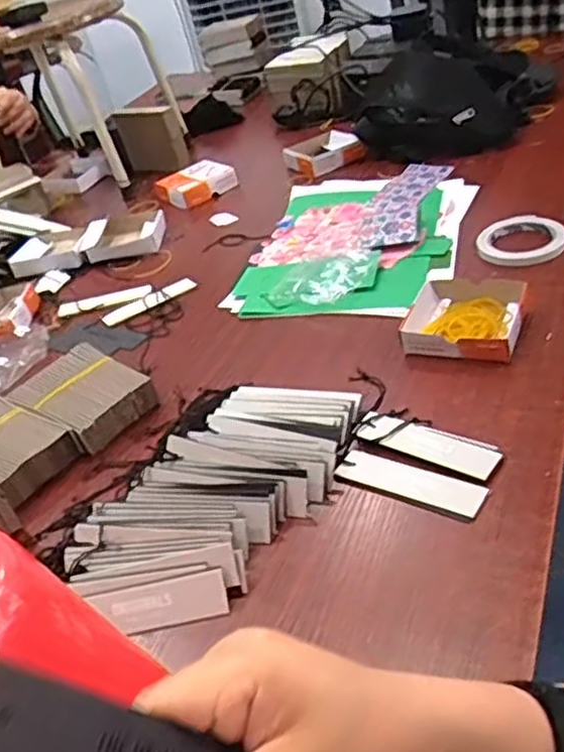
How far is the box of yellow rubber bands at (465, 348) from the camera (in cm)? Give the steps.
Edges: (400, 326), (522, 326)
Physical size: about 12.7 cm
Size in pixels = 522 - 400 = 122 px
Focal length: about 710 px
Distance from the camera = focal length * physical size / size in pixels = 710 * 12.7 / 122 = 73.9 cm
